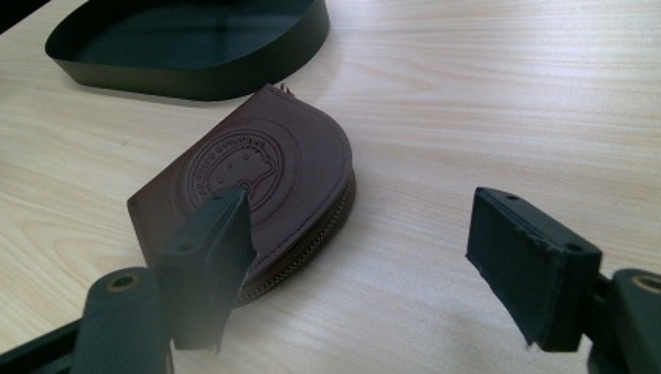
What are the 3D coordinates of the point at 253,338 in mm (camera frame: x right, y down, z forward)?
(-33, 66, 146)

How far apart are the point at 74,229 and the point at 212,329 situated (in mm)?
194

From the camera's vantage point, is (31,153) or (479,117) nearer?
(479,117)

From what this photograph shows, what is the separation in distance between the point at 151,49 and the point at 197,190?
24.5cm

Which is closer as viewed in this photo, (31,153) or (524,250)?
(524,250)

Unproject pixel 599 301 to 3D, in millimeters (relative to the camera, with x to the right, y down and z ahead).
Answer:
(52, 22, 64)

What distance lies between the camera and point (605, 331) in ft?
0.205

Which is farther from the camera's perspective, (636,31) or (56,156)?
(56,156)

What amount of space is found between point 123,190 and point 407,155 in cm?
18.2

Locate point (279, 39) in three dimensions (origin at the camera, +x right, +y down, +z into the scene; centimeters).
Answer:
(-3.4, -10.1, 23.2)

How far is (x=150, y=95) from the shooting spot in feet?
0.926

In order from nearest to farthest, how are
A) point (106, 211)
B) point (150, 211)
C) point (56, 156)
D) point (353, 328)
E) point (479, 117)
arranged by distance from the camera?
point (353, 328) < point (150, 211) < point (479, 117) < point (106, 211) < point (56, 156)

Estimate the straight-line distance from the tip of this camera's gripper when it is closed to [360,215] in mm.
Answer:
59

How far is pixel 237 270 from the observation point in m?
0.086

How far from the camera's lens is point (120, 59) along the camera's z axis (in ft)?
1.098

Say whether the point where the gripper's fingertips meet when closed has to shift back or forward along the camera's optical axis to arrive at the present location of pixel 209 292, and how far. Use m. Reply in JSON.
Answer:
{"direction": "back", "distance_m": 0.044}

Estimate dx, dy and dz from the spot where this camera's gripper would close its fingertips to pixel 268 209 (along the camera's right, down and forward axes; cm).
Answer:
(-3.6, 0.4, 3.8)

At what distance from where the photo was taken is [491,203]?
0.087 metres

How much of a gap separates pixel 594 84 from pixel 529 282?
0.167 metres

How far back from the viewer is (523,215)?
79 mm

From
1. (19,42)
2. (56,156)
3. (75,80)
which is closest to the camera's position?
(56,156)

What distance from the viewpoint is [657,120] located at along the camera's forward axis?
16.2cm

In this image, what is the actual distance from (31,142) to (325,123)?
0.275 m

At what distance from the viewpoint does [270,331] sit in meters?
0.146

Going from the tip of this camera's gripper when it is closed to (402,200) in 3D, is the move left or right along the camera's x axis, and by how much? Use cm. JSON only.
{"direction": "right", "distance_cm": 2.8}

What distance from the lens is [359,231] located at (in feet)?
0.543

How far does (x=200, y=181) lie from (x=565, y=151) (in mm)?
178
